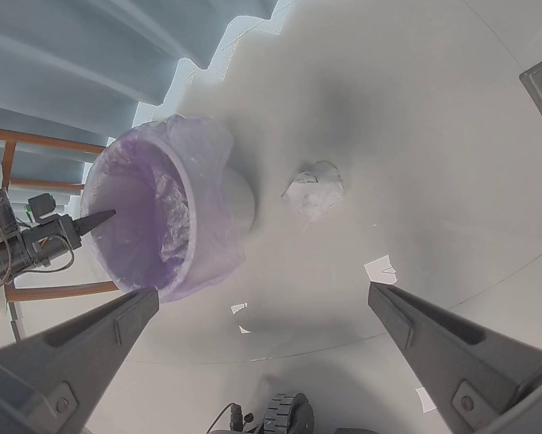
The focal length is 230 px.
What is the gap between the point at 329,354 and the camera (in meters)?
0.461

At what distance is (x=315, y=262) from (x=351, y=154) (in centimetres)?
22.9

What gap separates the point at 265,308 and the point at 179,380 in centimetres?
43.7

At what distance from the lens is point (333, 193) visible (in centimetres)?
40.8

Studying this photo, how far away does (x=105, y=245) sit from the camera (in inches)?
13.98

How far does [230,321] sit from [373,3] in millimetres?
860

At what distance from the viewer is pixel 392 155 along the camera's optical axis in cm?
40.2

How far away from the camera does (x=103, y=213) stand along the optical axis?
34.9 cm

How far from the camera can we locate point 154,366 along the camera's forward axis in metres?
0.674

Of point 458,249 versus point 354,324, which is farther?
point 354,324

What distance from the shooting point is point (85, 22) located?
291 mm

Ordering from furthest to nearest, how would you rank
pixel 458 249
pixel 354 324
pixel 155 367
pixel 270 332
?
pixel 155 367 → pixel 270 332 → pixel 354 324 → pixel 458 249

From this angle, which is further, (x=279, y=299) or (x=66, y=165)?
(x=66, y=165)

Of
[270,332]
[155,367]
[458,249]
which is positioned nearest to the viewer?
[458,249]

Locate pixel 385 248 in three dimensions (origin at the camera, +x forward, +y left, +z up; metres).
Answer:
(0.416, -0.218, -0.065)

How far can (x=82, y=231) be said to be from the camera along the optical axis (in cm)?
32.3

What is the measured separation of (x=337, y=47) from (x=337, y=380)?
748 mm

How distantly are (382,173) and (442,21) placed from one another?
400 millimetres

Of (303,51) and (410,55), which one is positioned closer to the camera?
(410,55)

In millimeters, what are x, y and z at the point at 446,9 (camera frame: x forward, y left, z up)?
(317, -424, 464)

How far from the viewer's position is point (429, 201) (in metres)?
0.381

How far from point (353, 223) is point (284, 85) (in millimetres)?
346

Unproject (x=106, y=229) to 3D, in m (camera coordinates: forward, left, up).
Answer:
(0.360, 0.294, -0.031)
